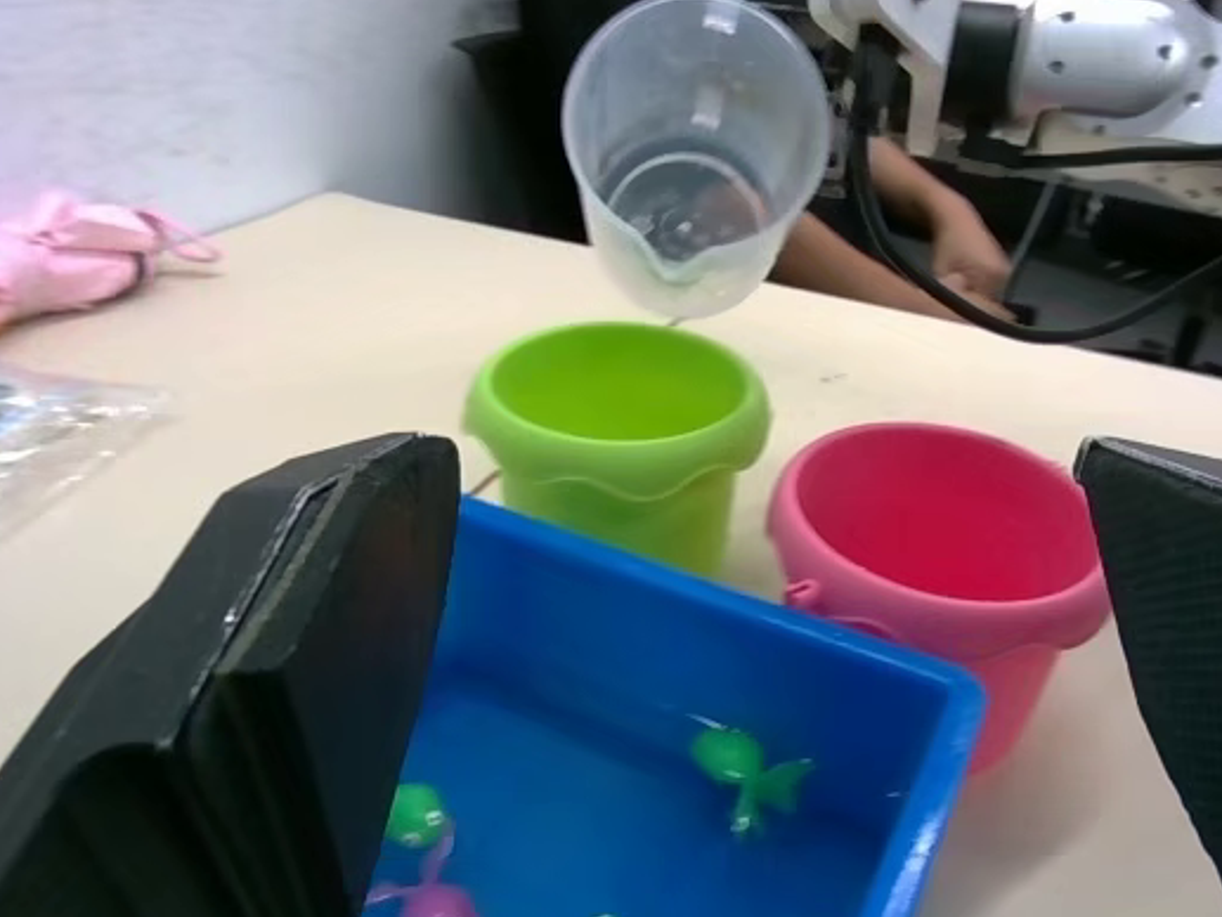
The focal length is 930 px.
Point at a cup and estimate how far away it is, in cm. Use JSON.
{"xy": [698, 119], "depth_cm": 35.9}
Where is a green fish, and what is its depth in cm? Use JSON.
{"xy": [729, 752], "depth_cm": 29.1}
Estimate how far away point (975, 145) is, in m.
0.345
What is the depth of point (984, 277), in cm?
92.7
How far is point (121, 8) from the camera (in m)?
0.633
